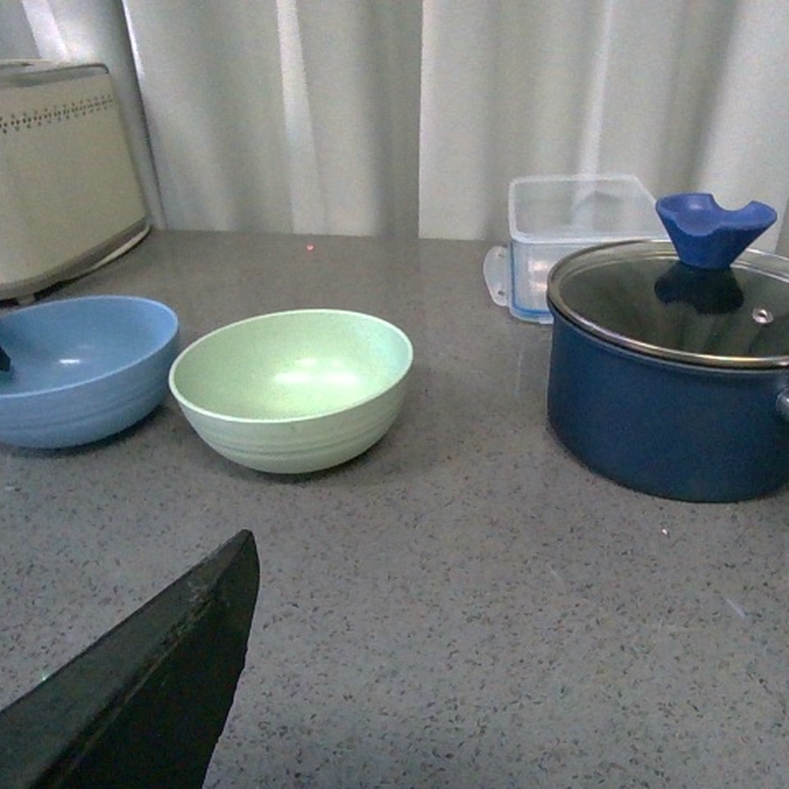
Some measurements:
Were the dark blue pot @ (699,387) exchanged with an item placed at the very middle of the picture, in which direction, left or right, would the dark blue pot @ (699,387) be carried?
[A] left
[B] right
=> [A] left
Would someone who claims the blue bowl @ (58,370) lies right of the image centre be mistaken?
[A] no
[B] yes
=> [B] yes
